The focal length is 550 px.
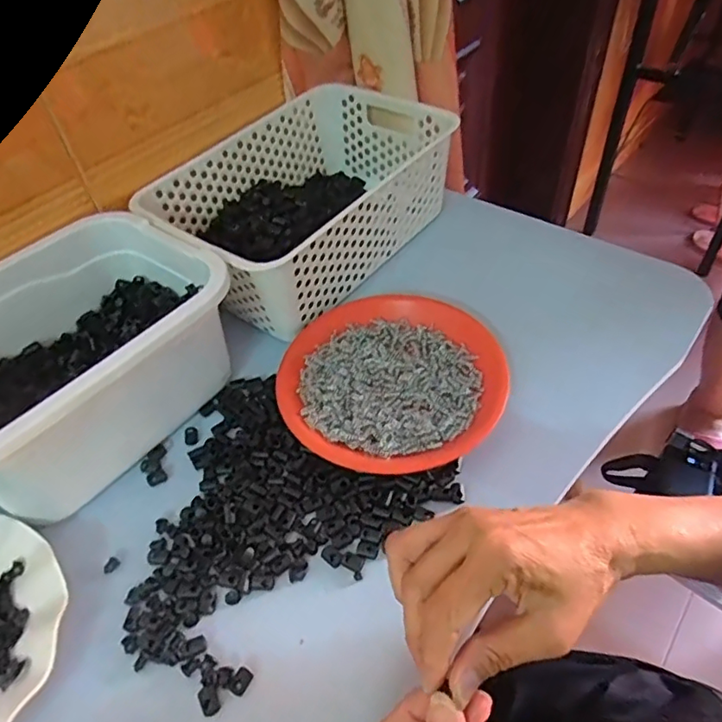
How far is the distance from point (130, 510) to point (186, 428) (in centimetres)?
8.2

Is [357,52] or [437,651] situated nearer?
[437,651]

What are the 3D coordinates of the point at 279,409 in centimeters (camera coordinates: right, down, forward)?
(-6.9, 4.1, 46.7)

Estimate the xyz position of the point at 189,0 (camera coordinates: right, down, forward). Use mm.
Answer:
(-155, -325, 496)

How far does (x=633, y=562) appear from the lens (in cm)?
30.1

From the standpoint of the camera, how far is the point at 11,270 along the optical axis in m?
0.467

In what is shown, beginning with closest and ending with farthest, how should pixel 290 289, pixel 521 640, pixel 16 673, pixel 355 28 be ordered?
pixel 521 640
pixel 16 673
pixel 290 289
pixel 355 28

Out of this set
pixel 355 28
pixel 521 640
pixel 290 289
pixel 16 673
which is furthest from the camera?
pixel 355 28

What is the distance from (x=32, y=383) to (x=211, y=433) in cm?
15.6

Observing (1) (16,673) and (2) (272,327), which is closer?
(1) (16,673)

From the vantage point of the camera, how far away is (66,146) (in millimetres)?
477

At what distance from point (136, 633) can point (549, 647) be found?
0.262 metres

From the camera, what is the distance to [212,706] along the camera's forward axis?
33.4cm

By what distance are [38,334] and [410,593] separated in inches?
16.22

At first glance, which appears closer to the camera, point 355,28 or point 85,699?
point 85,699

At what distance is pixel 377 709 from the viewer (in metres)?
0.335

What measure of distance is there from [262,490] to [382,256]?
0.924 ft

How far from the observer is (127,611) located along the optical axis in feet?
1.235

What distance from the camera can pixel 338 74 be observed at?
64.8 cm

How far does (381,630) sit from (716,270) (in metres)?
1.520

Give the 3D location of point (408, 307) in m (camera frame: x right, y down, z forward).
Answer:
(0.047, -0.052, 0.535)

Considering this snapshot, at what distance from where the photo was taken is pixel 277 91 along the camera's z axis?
62.9cm

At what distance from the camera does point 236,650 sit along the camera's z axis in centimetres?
35.7
